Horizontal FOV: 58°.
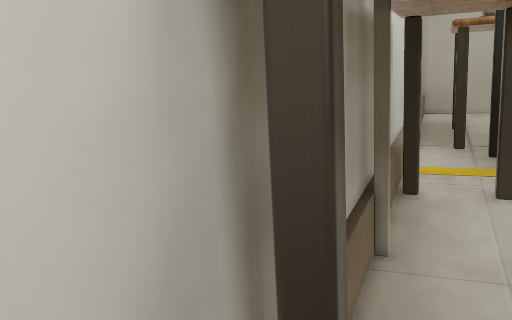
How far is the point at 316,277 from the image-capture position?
410 millimetres

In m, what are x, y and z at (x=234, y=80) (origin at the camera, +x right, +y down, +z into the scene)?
(-0.022, -0.081, 0.469)

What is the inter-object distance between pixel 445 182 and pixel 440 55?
257.9 centimetres

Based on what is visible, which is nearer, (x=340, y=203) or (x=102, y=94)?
(x=102, y=94)

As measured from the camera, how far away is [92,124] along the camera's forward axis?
281 mm

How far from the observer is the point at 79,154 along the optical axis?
0.27 meters

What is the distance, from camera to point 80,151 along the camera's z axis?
0.27 metres

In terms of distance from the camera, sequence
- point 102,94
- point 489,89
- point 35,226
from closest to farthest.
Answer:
point 35,226 → point 102,94 → point 489,89

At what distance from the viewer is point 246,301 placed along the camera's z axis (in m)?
0.51

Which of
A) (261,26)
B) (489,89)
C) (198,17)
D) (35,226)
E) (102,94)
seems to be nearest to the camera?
(35,226)

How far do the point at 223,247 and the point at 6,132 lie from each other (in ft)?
0.88

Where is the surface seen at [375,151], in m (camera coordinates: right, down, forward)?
(0.315, -0.022, 1.208)

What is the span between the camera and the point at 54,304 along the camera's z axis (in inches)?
10.13

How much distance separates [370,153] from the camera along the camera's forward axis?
1.36 m

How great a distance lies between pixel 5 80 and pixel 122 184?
0.11 metres

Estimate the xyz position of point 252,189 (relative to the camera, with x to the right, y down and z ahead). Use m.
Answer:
(-0.004, 0.034, 0.522)

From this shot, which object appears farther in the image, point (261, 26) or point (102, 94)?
point (261, 26)

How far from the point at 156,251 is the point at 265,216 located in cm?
23.1

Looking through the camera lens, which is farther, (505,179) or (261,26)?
(505,179)

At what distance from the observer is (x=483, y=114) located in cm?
405.6

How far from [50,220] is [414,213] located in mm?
1506

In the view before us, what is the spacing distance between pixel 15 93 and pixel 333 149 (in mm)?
244

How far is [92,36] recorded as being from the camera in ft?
0.92
